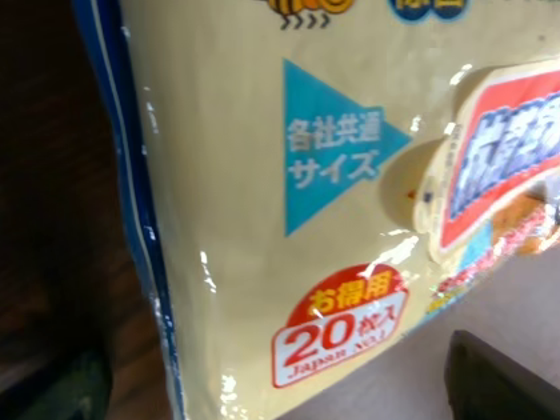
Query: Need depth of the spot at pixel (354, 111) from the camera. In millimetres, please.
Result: Its depth is about 80 millimetres.
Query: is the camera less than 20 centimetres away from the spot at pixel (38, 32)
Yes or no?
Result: yes
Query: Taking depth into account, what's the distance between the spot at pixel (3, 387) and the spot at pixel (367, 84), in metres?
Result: Just about 0.096 metres.
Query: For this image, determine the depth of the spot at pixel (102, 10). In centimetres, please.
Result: I'd estimate 6.5 centimetres.
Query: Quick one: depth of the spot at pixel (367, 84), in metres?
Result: Depth: 0.079 metres.
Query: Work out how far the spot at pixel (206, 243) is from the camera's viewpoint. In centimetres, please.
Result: About 8.1 centimetres from the camera.
